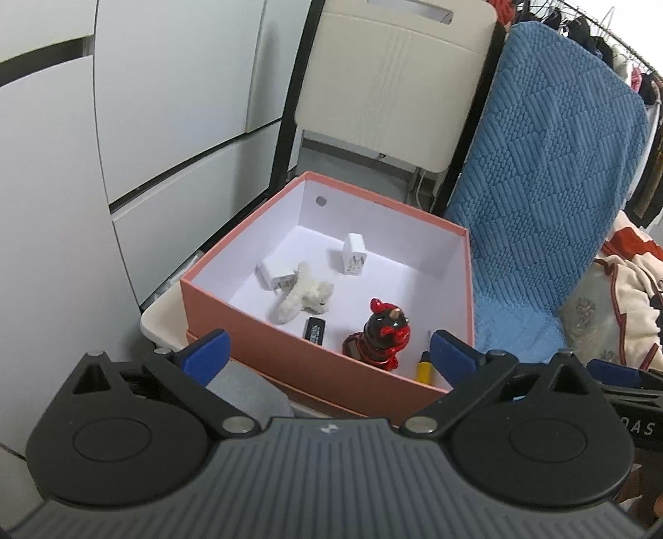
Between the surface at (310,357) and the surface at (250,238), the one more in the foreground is the surface at (310,357).
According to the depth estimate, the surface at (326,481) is 1.8 inches from the camera.
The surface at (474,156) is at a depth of 18.0 inches.
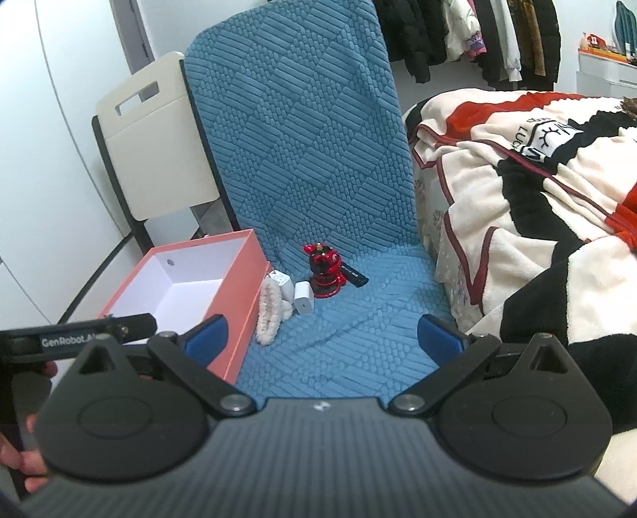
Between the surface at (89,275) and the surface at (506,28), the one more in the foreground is the surface at (89,275).
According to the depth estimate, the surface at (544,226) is 10.5 inches from the camera.
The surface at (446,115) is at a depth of 21.6 inches.
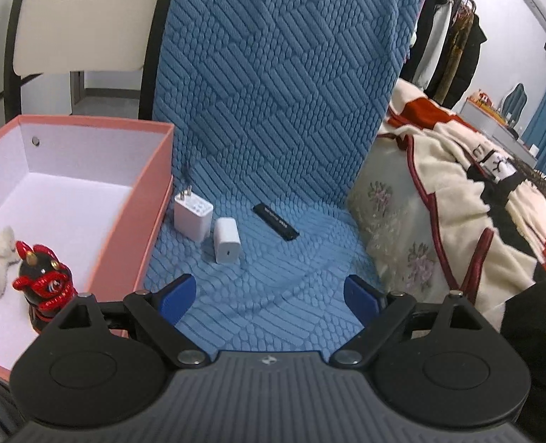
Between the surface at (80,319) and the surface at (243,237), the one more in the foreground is the surface at (80,319).
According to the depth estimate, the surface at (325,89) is 14.0 inches from the camera.
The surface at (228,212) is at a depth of 16.1 inches.
